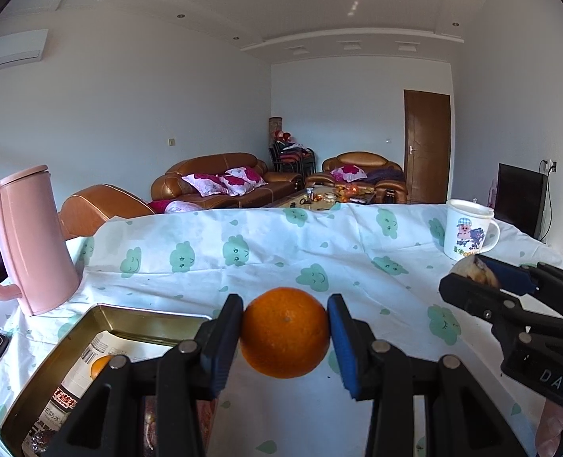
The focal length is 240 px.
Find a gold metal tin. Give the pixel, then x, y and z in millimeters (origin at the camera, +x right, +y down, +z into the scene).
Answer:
(105, 321), at (-195, 99, 202)

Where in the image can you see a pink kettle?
[26, 241]

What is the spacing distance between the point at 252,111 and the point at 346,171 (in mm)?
2018

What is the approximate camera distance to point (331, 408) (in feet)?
0.473

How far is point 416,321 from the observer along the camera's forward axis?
226 mm

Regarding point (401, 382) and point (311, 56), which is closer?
point (401, 382)

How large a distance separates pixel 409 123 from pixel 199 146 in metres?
3.521

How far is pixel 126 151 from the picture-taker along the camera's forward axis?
6.923ft

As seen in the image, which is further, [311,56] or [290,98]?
[290,98]

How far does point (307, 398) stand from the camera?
0.513 ft

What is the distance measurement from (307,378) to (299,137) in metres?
4.749

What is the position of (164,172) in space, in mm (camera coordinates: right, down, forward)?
(-1398, -681, 2633)

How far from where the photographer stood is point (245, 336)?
102 millimetres

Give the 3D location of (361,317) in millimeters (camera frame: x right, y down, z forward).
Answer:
(89, 99, 248)

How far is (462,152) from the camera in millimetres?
3055

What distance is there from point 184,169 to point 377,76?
12.036 feet

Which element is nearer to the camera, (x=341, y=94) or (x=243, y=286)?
(x=243, y=286)

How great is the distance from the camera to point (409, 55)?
3.095 meters

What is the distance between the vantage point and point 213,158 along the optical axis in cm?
307.6
